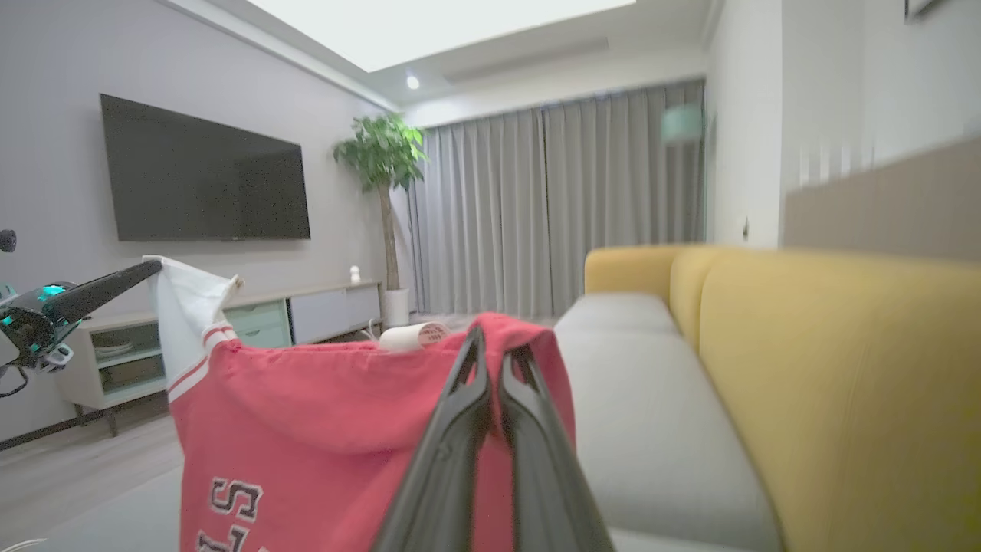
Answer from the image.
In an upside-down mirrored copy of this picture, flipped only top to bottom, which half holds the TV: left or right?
left
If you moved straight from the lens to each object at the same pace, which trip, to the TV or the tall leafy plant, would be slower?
the tall leafy plant
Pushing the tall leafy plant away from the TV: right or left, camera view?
right
